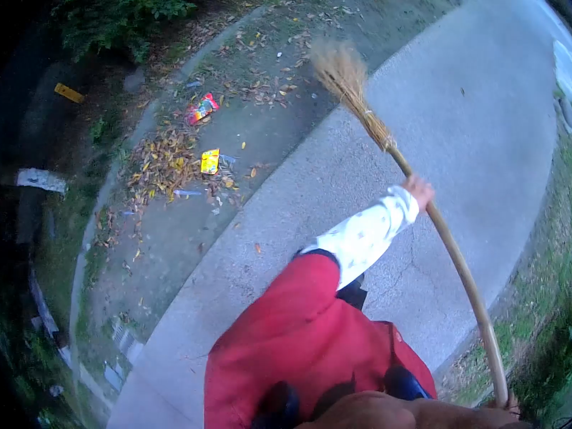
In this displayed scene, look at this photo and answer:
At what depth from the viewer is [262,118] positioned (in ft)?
4.461

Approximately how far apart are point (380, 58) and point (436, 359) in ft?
7.945

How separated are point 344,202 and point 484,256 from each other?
4.056 feet

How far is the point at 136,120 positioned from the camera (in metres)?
1.402

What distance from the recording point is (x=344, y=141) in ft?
4.206

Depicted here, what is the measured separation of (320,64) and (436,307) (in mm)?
1740

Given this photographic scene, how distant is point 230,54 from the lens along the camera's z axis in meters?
1.361

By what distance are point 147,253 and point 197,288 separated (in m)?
0.577

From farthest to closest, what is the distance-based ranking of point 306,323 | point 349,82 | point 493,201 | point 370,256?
point 493,201 > point 349,82 > point 370,256 > point 306,323

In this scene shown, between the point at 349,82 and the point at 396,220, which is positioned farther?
the point at 349,82

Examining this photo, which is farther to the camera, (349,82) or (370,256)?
(349,82)

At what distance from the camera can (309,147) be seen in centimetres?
133.2

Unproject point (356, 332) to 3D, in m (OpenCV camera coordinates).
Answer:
(0.088, 0.153, 0.244)

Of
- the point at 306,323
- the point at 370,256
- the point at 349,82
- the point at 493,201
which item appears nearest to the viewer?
the point at 306,323

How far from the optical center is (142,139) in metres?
1.413

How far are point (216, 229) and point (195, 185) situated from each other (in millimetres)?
336

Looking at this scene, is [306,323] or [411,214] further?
[411,214]

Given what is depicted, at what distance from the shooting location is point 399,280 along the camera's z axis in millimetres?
1233

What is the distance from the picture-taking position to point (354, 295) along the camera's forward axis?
50.05 inches

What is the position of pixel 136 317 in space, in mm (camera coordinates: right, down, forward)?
(-1471, 968, 1583)

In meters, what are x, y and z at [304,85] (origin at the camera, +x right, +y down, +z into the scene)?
(0.110, -0.881, 1.320)

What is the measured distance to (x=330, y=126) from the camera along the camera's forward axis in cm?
130.3

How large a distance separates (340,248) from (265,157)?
114.7 cm
